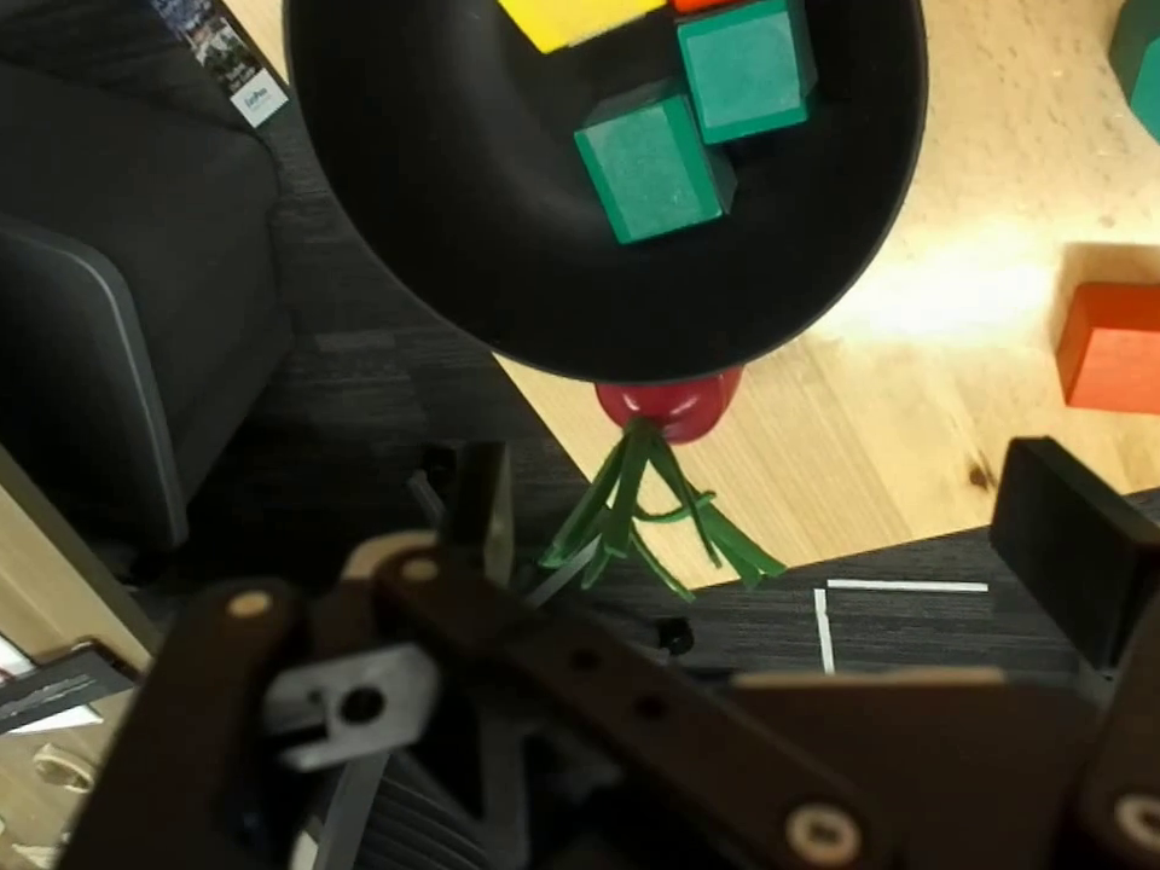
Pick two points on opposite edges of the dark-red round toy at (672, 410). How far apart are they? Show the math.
Physical span ≈ 4.4 cm
Opposite edges: (609, 418), (729, 403)
Apparent span = √((729 − 609)² + (418 − 403)²) = 121 px
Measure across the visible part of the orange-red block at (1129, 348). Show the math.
Physical span ≈ 4.3 cm
Opposite edges: (1125, 413), (1134, 283)
Apparent span = √((1134 − 1125)² + (413 − 283)²) = 130 px
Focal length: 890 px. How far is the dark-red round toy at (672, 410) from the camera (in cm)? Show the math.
Distance = focal length × physical span / apparent span = 890 × 4.4 / 121 = 32.4 cm
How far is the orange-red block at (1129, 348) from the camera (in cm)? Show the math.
Distance = focal length × physical span / apparent span = 890 × 4.3 / 130 = 29.4 cm
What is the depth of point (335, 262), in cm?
145.6
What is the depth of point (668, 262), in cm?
30.9
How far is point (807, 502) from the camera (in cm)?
38.5
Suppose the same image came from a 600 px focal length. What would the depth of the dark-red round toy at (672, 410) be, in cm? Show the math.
Distance = focal length × physical span / apparent span = 600 × 4.4 / 121 = 21.8 cm
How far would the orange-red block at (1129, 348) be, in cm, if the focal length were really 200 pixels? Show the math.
Distance = focal length × physical span / apparent span = 200 × 4.3 / 130 = 6.6 cm
